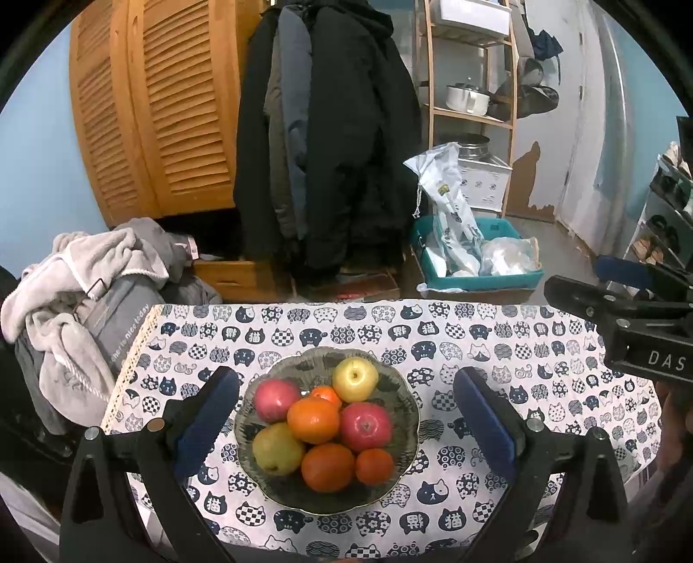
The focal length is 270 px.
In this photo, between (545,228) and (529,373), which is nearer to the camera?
(529,373)

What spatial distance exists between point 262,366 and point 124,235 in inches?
17.51

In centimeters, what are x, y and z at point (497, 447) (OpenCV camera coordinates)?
(5.0, 5.0, 6.5)

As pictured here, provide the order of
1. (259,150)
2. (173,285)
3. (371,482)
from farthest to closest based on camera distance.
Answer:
(173,285) → (259,150) → (371,482)

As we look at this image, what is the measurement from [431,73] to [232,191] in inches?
26.91

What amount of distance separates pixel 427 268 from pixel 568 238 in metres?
1.623

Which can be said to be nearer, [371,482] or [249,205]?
[371,482]

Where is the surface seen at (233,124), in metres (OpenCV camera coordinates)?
(-0.287, -0.433, 0.541)

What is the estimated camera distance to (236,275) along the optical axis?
0.895m

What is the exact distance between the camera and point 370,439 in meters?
0.282

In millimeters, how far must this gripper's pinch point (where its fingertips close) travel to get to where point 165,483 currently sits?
100

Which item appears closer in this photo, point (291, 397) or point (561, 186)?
point (291, 397)

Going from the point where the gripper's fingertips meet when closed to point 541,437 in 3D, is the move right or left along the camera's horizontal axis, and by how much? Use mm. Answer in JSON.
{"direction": "right", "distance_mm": 62}

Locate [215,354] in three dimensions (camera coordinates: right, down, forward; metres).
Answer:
(-0.237, 0.113, 0.438)

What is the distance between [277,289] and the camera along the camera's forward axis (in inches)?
36.66

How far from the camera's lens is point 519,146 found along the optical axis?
4.043ft

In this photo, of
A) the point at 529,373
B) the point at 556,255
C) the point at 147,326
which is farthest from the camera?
the point at 556,255

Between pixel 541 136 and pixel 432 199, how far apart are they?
4.755 ft

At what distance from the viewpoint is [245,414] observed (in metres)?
0.350

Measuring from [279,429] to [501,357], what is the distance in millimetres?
381

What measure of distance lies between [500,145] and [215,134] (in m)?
1.106

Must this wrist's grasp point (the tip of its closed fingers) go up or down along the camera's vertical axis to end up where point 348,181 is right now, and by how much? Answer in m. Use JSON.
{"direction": "up", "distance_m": 0.278}

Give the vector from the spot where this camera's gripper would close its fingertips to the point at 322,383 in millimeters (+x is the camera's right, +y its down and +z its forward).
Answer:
(-36, 109, 274)

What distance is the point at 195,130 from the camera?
54.8 cm

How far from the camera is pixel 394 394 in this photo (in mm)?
362

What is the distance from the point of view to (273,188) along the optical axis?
0.586 m

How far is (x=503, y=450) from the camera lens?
6.1cm
